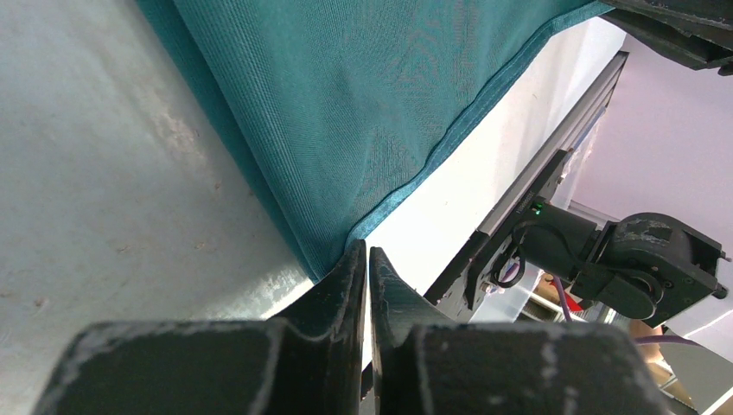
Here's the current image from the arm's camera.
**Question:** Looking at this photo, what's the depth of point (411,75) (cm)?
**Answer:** 13.9 cm

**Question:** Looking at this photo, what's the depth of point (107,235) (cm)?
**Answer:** 7.8 cm

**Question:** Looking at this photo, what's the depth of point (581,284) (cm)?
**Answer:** 33.0 cm

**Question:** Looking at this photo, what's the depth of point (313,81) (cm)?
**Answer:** 10.3 cm

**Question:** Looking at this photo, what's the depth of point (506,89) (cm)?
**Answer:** 20.2 cm

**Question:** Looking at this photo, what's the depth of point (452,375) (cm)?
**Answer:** 3.1 cm

